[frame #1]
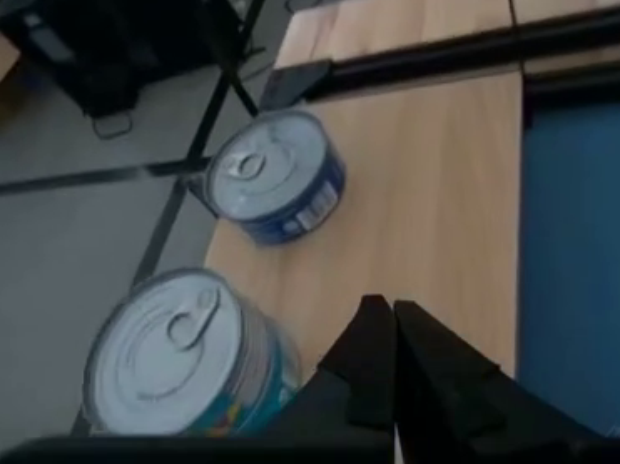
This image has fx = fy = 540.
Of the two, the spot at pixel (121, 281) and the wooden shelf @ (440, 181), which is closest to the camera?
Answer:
wooden shelf @ (440, 181)
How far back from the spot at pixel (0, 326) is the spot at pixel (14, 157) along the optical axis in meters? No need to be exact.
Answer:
0.6
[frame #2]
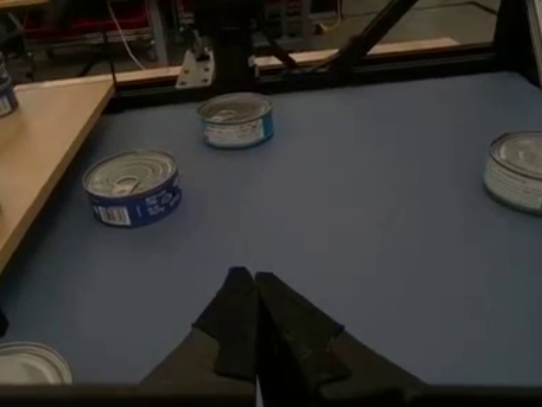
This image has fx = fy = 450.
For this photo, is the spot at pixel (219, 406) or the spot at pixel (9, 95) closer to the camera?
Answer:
spot at pixel (219, 406)
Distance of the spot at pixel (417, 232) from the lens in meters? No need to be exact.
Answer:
0.4
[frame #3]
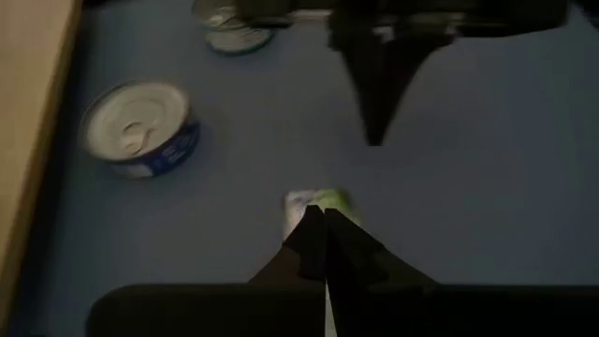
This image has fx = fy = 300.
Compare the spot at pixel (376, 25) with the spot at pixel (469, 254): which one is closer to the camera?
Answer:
spot at pixel (376, 25)
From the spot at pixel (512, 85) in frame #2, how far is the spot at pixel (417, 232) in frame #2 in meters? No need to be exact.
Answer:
0.3
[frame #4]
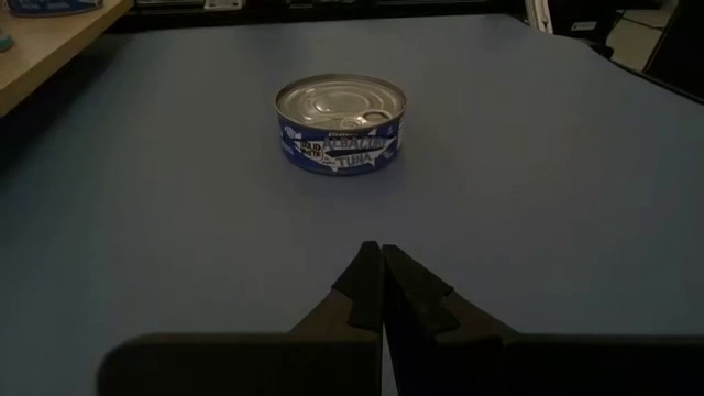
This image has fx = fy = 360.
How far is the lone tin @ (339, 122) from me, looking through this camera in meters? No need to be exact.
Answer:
0.2
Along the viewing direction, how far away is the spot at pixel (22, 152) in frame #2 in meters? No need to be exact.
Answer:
0.4
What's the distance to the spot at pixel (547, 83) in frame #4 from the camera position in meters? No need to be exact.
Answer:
0.3
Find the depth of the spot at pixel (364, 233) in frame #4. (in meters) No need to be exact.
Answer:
0.2
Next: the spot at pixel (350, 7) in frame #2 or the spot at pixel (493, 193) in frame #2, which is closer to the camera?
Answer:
spot at pixel (493, 193) in frame #2
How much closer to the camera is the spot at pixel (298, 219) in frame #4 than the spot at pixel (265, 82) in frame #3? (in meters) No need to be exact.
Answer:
0.1
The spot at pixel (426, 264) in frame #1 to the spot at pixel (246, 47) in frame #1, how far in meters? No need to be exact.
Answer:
2.1
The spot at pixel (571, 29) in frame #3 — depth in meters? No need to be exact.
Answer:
0.3
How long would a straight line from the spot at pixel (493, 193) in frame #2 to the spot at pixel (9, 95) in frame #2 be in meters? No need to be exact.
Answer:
0.5
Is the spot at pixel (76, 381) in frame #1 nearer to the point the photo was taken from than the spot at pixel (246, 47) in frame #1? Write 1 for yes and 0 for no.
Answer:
1
